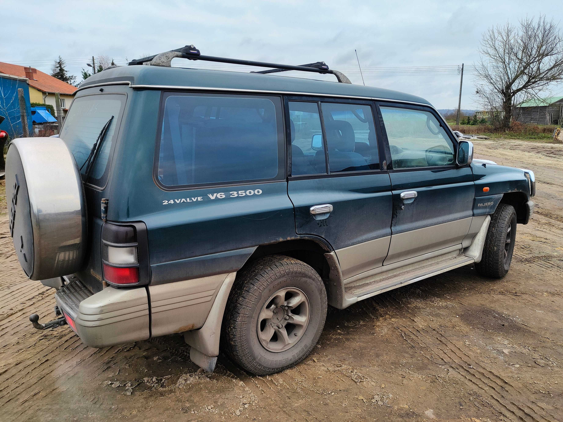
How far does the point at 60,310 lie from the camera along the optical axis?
108 inches

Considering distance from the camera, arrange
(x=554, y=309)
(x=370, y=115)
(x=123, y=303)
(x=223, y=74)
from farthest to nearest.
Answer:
(x=554, y=309) → (x=370, y=115) → (x=223, y=74) → (x=123, y=303)

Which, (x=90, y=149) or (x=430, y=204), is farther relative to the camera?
(x=430, y=204)

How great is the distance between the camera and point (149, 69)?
244cm

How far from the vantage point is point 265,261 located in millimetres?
2887

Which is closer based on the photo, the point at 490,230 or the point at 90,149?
the point at 90,149

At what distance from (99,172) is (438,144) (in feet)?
9.84

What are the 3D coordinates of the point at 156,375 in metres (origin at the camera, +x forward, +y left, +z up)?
(2.96, 0.85, -1.13)

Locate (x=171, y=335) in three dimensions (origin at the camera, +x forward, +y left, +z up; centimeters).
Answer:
(354, 90, -102)

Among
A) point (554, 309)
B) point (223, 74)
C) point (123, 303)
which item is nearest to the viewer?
point (123, 303)

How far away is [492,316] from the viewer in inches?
159

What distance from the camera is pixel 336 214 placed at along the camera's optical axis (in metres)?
3.09

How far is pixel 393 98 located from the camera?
3.74 metres

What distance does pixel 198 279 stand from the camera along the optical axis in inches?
98.7

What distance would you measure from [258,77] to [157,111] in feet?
2.55

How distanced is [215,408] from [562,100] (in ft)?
158

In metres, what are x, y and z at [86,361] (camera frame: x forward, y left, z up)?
(3.11, 1.40, -1.08)

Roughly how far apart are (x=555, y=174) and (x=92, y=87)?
14438mm

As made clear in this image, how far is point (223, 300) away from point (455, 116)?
53368 mm

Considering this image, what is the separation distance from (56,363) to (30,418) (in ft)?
1.96

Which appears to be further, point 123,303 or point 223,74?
point 223,74

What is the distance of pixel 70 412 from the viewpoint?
257 cm

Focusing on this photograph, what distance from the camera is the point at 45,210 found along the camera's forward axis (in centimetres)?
226
